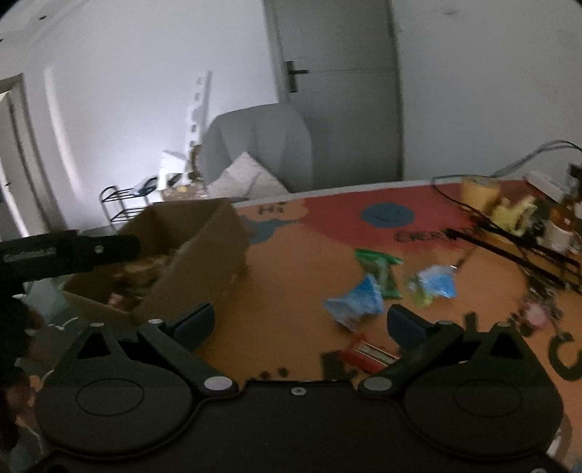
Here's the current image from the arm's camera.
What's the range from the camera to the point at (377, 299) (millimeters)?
Close to 281mm.

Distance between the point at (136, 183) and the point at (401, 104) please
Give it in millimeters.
Approximately 2258mm.

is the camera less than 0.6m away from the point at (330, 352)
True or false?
True.

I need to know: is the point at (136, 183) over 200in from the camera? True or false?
False.

